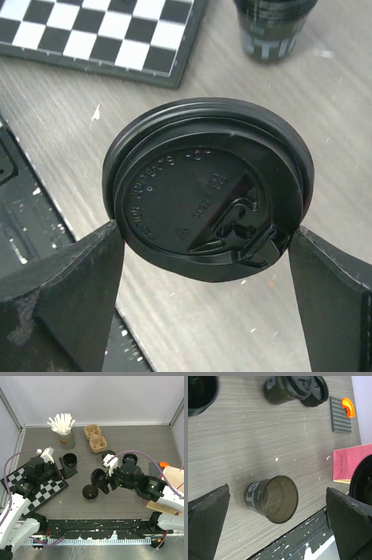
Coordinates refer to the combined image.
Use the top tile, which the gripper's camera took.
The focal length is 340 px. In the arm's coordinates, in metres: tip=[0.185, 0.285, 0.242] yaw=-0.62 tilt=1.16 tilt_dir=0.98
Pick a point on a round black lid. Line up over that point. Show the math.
Round black lid: at (208, 190)
Spot straight below the gripper: (207, 230)
Error right in the image ≈ 0.003 m
Error up in the image ≈ 0.012 m
Image right, in the arm's axes = (cos(yaw), sin(yaw)) = (cos(-0.62), sin(-0.62)) = (0.814, -0.581)
Image up, in the arm's axes = (-sin(yaw), cos(yaw)) = (0.581, 0.814)
Move = error right × image right + error up × image up = 0.003 × (0.814, -0.581) + 0.012 × (0.581, 0.814) = (0.009, 0.008) m
New position = tip + move = (0.185, 0.285) + (0.009, 0.008) = (0.194, 0.293) m
Length of the move = √(0.009² + 0.008²) = 0.012 m
Lined up before moving (within 0.02 m)? 0.012 < 0.02, so yes
